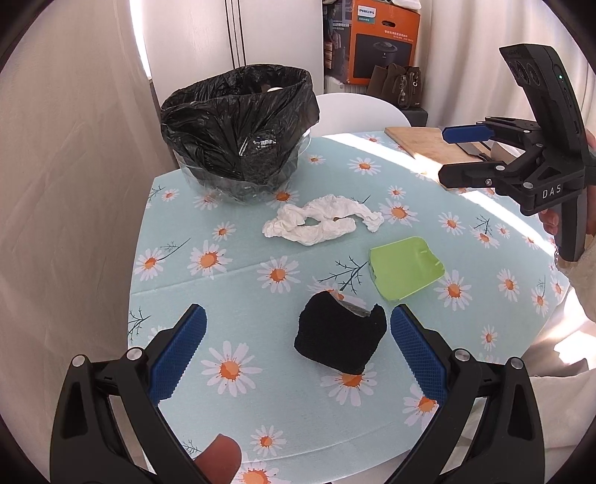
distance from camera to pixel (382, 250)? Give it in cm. Around 29.7 cm.
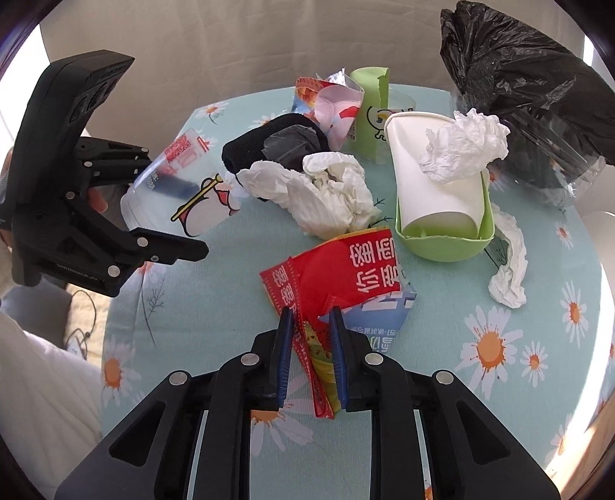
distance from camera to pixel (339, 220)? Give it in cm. Around 14.4 cm.
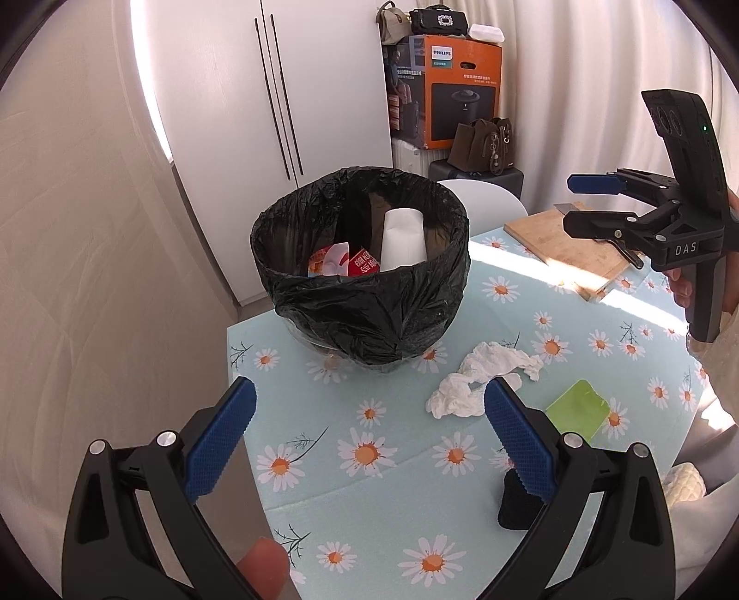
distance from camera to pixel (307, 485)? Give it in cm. Around 27.0 cm.
